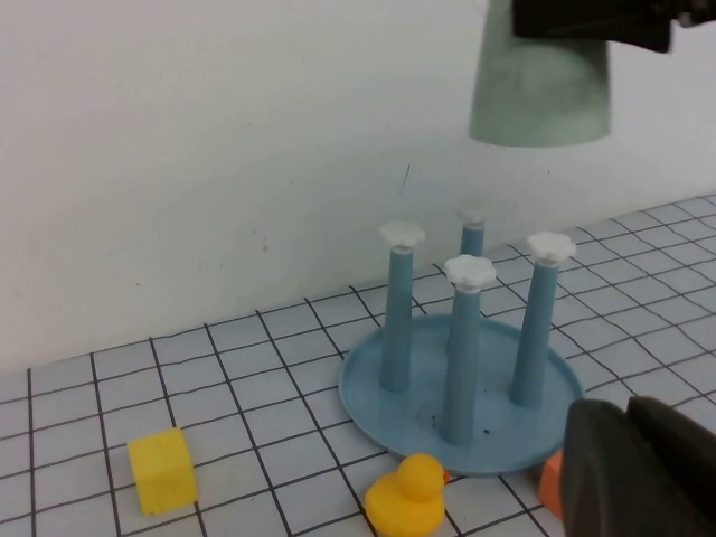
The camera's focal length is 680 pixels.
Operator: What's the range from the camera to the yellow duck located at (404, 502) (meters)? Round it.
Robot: 0.43 meters.
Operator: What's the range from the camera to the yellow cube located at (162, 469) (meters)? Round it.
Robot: 0.43 meters.
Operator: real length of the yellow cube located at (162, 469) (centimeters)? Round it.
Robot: 5 centimeters.
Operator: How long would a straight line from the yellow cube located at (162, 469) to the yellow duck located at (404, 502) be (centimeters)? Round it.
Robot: 15 centimeters.
